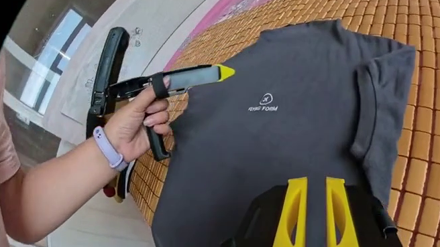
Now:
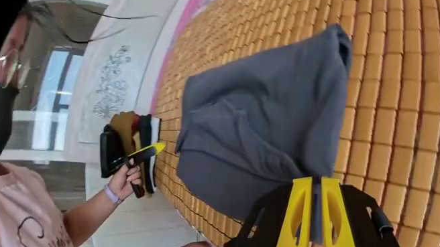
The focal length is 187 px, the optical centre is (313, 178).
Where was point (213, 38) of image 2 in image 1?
[240, 47]
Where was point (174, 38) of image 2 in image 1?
[188, 39]
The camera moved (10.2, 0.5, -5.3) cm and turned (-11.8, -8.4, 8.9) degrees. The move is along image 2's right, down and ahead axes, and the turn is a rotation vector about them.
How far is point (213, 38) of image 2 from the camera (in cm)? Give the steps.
Same point in image 1: (240, 47)
Lens distortion: too large to triangulate
Estimated depth ~ 44.6 cm
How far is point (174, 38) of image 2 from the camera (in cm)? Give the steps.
Same point in image 1: (188, 39)
Lens distortion: too large to triangulate
Estimated depth ~ 75.7 cm
